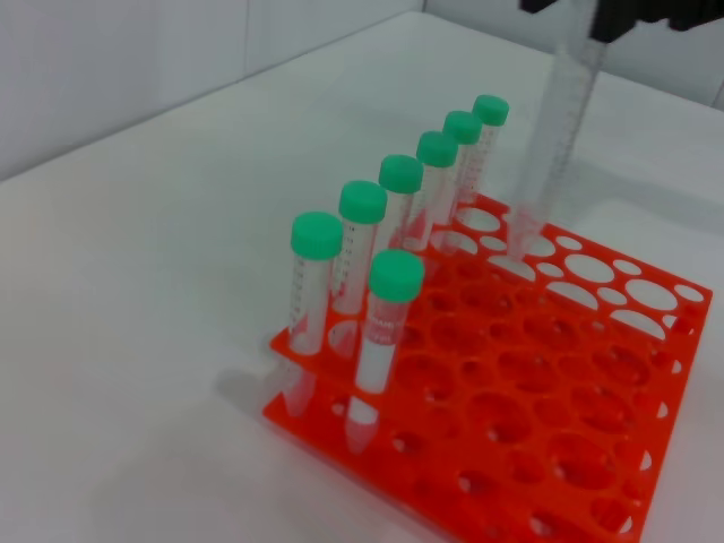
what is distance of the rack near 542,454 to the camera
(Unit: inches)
11.3 in

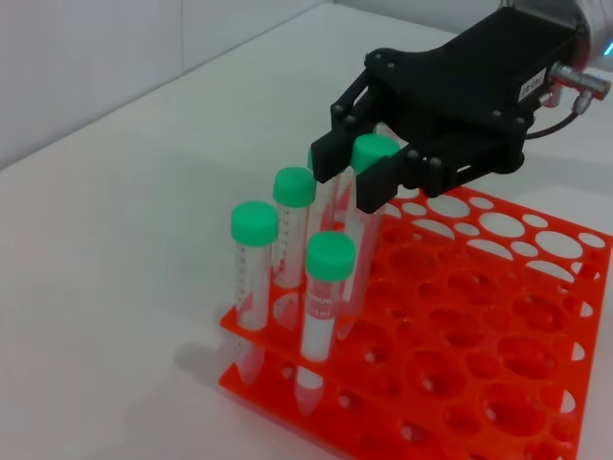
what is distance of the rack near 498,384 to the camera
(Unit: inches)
11.1 in

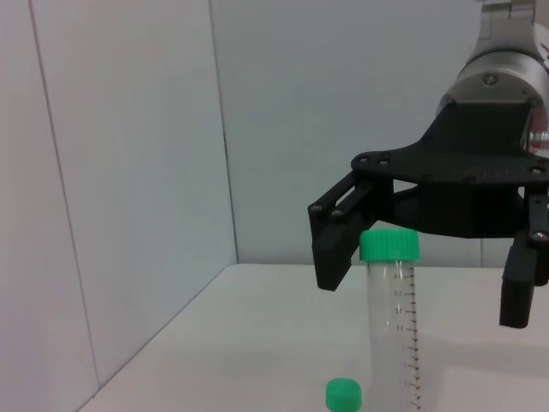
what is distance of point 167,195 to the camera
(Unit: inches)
26.4 in

